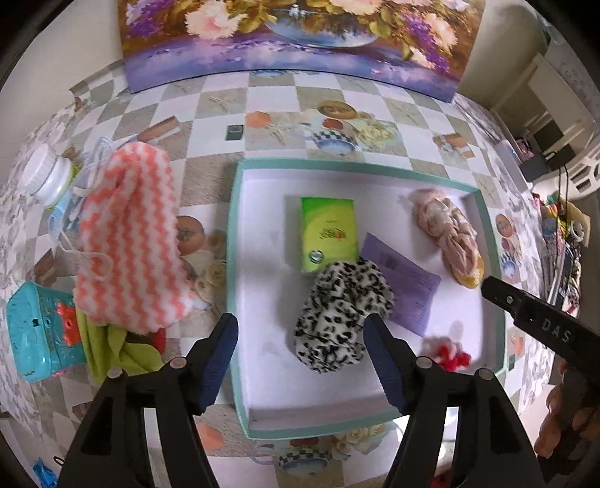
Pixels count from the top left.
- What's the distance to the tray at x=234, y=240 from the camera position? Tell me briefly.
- About 17.5 cm.
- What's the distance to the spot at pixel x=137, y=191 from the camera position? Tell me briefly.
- About 15.8 cm.
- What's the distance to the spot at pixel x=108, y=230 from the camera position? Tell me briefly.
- About 14.0 cm.
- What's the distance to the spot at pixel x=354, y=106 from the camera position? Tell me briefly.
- About 26.0 cm.
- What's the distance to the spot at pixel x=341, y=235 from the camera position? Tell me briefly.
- About 18.3 cm.
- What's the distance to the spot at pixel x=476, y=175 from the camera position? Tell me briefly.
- About 26.9 cm.
